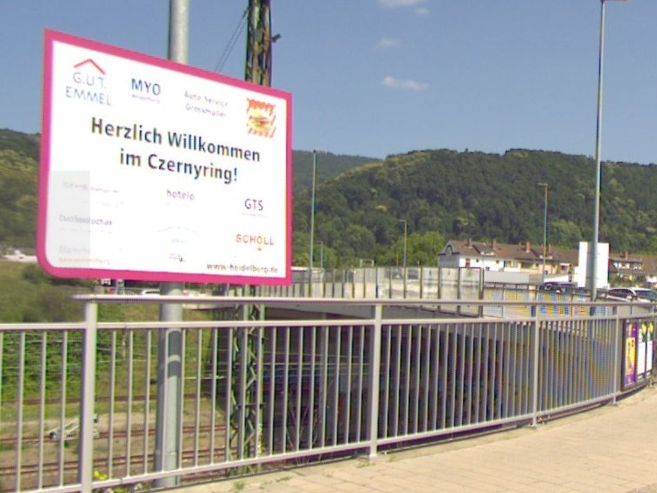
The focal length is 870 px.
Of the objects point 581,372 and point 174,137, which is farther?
point 581,372

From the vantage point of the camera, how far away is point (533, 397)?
889 cm

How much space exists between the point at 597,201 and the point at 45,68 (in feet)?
63.3

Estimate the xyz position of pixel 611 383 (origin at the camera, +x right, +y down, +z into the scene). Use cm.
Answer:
(361, 168, 1064)

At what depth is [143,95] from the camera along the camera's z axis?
6340 millimetres

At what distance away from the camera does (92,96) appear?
19.9 ft

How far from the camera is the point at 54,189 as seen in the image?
5.94 meters

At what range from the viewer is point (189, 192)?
21.5 ft

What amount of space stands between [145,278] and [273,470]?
37.4 meters

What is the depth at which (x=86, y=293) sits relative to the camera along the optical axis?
574 cm

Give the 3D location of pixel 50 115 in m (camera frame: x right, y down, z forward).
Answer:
(-1.72, -0.78, 5.89)

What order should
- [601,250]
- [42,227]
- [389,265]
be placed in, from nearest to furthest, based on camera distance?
[42,227] < [601,250] < [389,265]

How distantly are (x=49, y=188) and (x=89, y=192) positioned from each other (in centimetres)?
28

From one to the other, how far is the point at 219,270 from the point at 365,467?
38.2 meters

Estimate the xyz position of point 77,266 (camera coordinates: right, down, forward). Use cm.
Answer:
(-161, 14, 601)

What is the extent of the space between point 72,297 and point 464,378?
155 inches

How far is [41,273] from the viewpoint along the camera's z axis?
19.2 ft

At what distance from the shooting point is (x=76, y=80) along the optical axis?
5991mm

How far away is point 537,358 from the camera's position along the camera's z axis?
895 cm

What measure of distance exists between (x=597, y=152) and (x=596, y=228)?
1.98 meters

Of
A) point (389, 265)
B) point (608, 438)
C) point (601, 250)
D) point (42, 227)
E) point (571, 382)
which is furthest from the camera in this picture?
point (389, 265)

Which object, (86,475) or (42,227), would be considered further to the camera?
(86,475)

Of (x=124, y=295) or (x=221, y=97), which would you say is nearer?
(x=124, y=295)
